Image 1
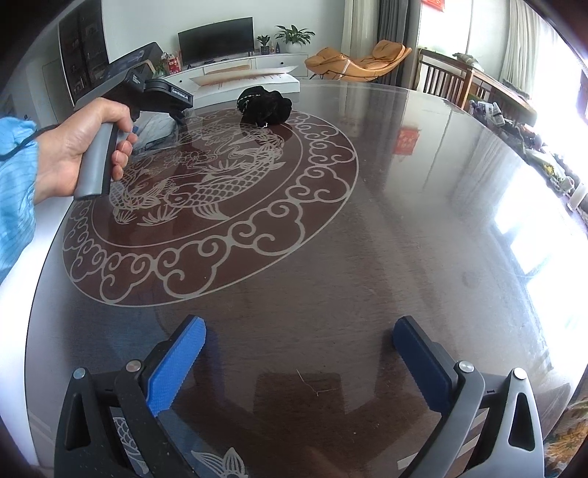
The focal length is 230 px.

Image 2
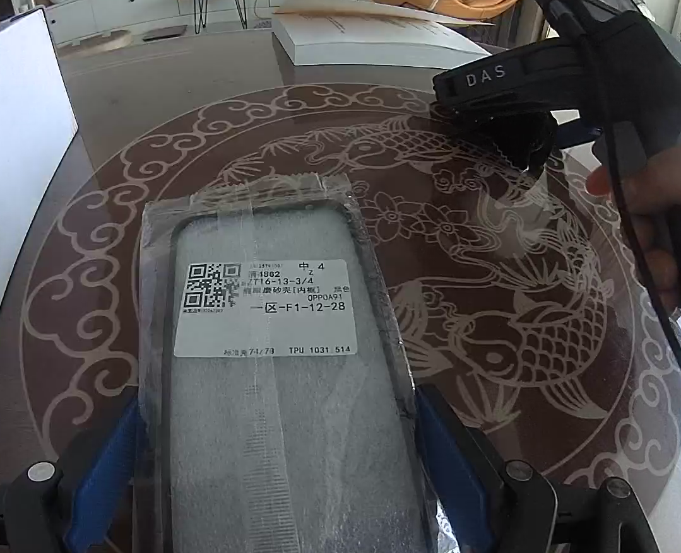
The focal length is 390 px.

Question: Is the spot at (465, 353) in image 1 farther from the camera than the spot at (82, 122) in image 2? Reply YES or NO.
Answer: NO.

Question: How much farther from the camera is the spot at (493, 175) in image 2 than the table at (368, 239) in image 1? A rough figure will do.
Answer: 70 mm.

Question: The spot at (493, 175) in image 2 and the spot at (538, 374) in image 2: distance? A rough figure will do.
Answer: 127 mm.

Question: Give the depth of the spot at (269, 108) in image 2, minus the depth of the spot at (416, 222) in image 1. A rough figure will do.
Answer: 83 mm.

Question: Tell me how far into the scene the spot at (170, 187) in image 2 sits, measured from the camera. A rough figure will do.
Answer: 180 mm.

